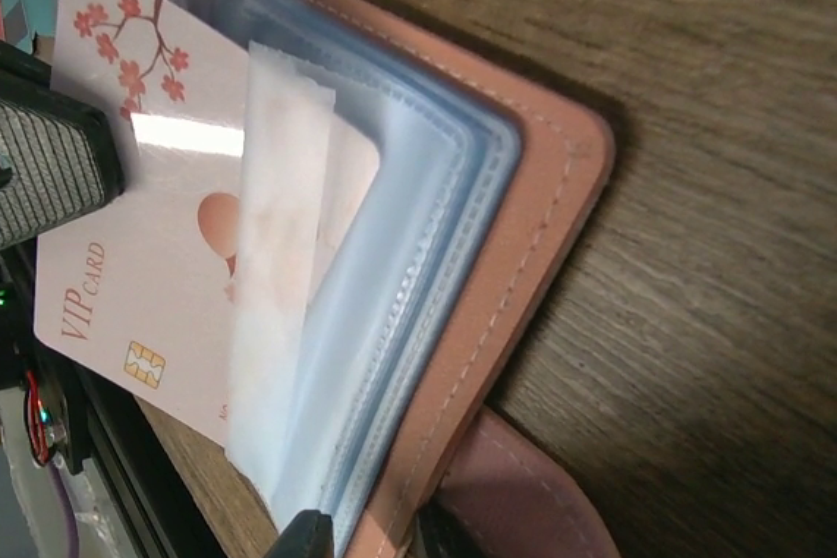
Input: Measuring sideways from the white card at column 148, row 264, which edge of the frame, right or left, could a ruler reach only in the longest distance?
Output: right
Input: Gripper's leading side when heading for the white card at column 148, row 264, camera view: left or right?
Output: left
